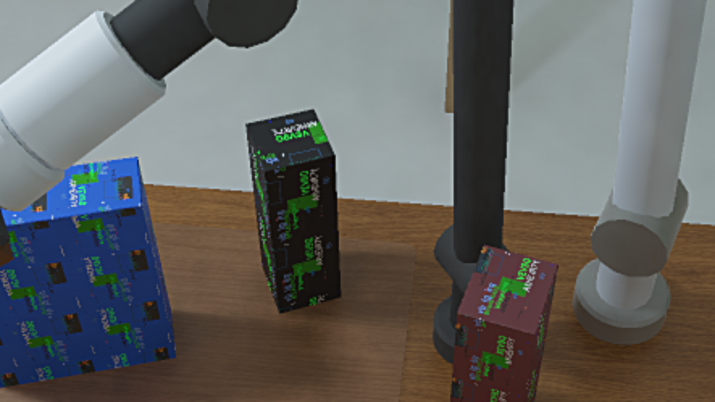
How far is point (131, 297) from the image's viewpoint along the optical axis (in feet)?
3.337

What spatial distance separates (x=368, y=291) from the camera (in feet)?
3.758

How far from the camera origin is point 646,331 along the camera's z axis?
1079mm

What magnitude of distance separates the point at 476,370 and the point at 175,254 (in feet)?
1.319

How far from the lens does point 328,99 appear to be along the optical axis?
2.696 meters

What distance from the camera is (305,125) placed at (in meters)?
1.024

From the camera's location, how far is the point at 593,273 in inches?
43.82

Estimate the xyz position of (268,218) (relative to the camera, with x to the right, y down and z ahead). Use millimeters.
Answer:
(-81, 16, 1030)

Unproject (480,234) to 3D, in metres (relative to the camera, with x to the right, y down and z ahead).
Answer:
(0.105, 0.029, 0.956)

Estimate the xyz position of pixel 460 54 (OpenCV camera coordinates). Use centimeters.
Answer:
(7.6, -10.8, 82.0)

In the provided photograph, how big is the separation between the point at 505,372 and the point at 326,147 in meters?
0.258

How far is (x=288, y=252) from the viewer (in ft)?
3.499

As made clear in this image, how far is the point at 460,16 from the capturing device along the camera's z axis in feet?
2.608

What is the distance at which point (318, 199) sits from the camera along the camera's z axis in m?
1.029
